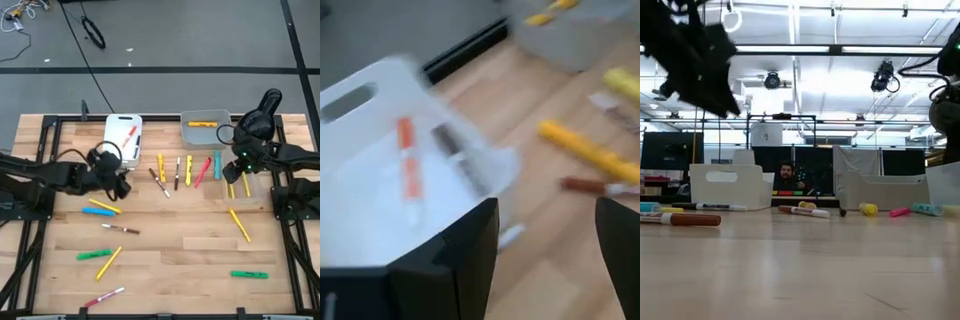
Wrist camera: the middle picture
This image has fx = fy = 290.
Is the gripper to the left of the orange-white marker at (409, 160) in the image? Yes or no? No
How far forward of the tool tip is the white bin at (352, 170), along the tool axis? Approximately 0.187 metres
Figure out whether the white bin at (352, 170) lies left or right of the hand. Left
